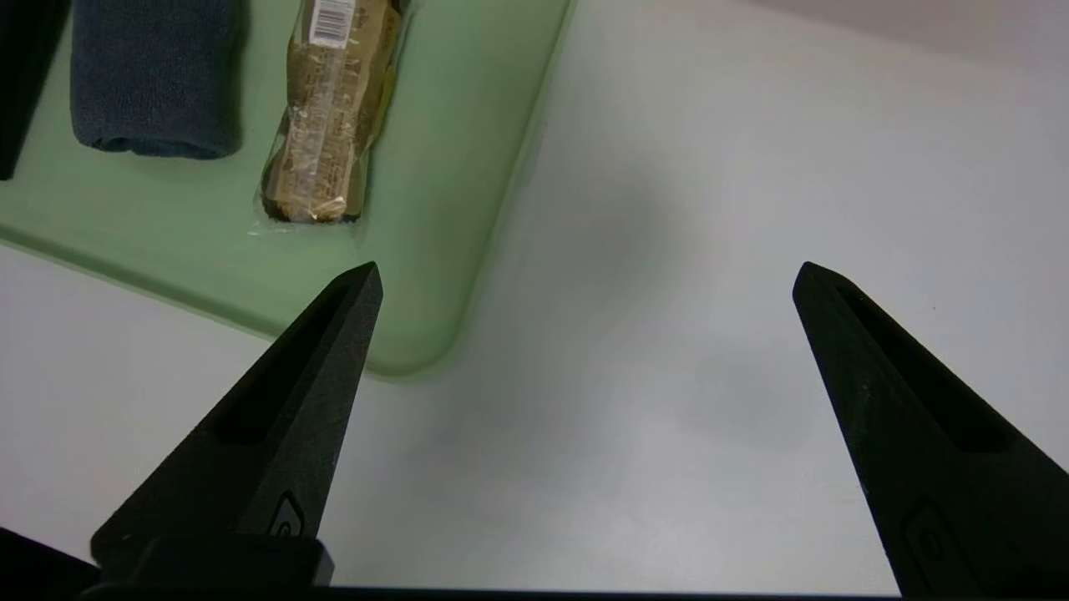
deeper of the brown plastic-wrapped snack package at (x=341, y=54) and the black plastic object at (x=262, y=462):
The brown plastic-wrapped snack package.
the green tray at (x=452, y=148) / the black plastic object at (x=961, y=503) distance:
9.6 inches.
